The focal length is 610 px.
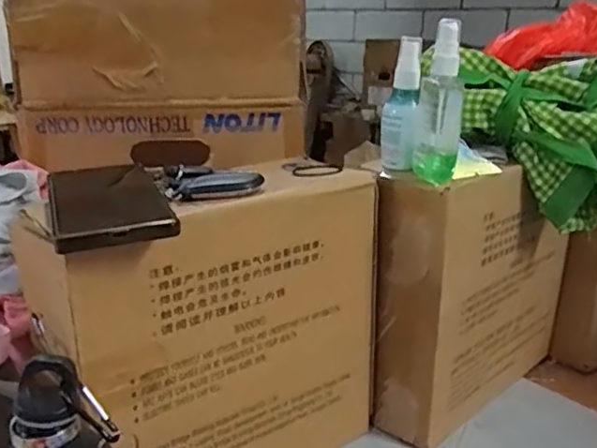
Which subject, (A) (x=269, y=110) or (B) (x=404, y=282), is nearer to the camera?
(B) (x=404, y=282)

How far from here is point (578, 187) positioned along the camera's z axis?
0.606m

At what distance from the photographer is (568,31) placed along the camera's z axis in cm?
73.0

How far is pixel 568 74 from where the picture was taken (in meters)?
0.624

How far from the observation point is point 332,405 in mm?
595

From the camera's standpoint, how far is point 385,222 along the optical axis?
0.577 metres

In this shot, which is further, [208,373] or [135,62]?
[135,62]

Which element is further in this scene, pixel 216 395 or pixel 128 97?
pixel 128 97

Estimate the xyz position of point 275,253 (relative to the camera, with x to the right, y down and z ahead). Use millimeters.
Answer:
(-19, 24, 505)

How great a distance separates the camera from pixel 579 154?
0.592 meters

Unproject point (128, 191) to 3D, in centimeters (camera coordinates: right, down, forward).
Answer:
(-19.7, -3.8, 71.9)

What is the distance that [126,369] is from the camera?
44.8cm

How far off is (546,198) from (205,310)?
363 mm

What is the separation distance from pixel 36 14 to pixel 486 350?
609mm

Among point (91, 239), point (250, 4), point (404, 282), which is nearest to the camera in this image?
point (91, 239)

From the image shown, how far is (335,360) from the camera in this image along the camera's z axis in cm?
58.5

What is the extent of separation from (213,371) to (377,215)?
0.205m

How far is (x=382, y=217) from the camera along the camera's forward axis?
1.891 feet

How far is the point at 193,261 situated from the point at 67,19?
37.3cm

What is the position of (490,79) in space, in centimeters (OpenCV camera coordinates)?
(20.4, -15.4, 64.5)

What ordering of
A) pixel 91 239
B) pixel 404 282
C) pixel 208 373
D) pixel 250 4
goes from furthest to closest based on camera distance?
pixel 250 4 > pixel 404 282 > pixel 208 373 > pixel 91 239

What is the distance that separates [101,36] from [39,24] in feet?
0.231

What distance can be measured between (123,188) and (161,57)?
156 mm
